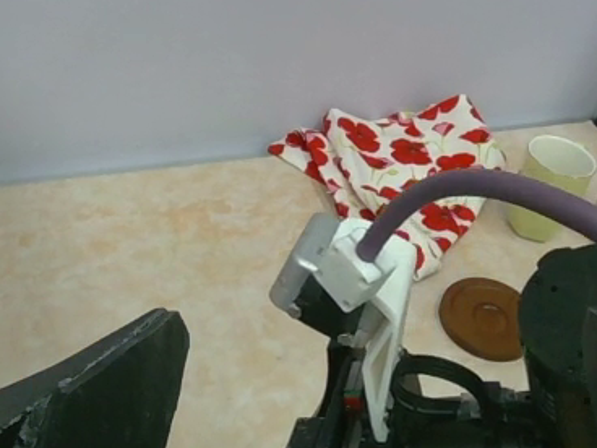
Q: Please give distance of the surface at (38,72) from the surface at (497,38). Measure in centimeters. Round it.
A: 58 centimeters
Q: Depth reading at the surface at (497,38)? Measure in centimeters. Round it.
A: 95 centimeters
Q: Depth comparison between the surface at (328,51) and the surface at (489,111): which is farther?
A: the surface at (489,111)
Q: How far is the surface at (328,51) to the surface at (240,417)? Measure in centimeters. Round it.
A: 47 centimeters
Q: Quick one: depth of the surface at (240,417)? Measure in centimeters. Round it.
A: 62 centimeters
